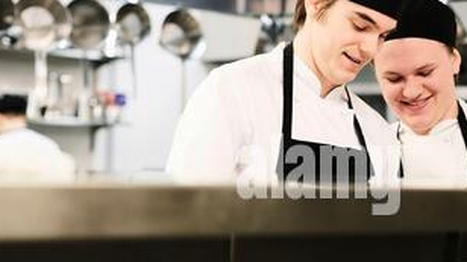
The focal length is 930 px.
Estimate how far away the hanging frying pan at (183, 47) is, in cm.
307.8
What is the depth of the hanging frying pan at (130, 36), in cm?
323.2
